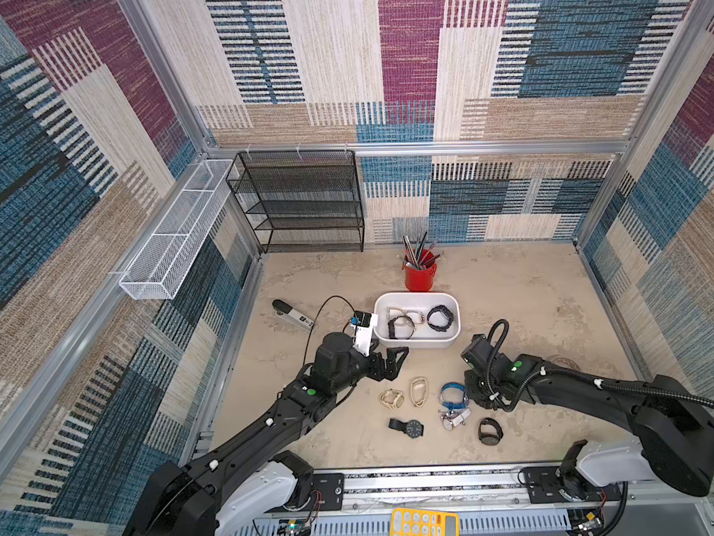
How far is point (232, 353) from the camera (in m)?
1.000
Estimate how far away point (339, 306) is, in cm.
107.8
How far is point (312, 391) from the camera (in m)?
0.614
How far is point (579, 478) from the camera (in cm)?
65.0
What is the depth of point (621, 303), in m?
1.059
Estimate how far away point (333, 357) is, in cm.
60.4
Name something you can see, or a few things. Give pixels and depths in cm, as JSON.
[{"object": "beige strap watch near box", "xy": [421, 317], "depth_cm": 101.0}, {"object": "black chunky watch", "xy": [391, 327], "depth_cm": 96.2}, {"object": "black watch near box", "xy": [442, 308], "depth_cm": 100.4}, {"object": "silver metal watch", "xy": [450, 420], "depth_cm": 81.9}, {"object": "red metal pen bucket", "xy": [421, 278], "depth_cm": 109.6}, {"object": "black flat analog watch", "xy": [413, 428], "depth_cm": 82.9}]
